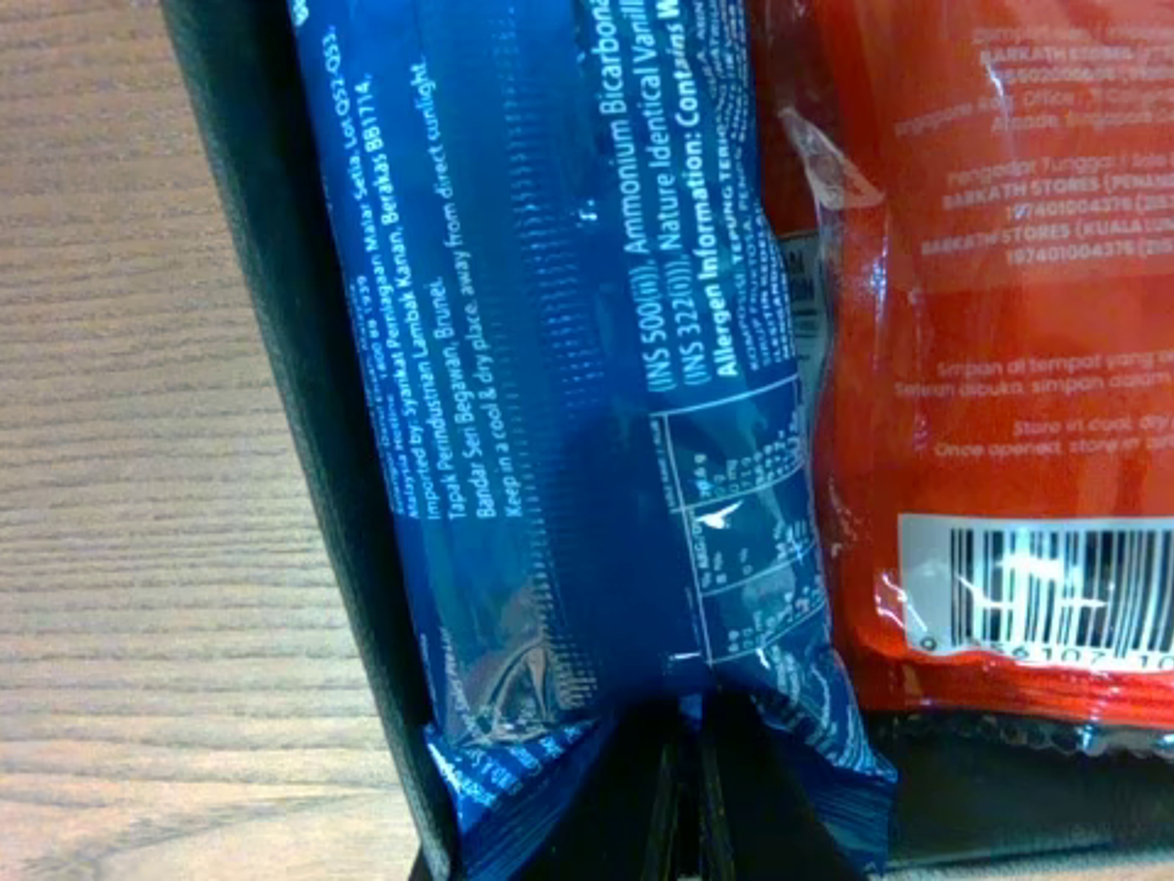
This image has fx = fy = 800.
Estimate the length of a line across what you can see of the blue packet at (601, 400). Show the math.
True size: about 4.2 cm
Endpoints: (380, 443), (795, 364)
Size in the image = sqrt((795 - 380)^2 + (443 - 364)^2) = 422 px
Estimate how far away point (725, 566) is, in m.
0.077
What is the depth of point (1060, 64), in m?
0.073
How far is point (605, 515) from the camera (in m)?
0.076
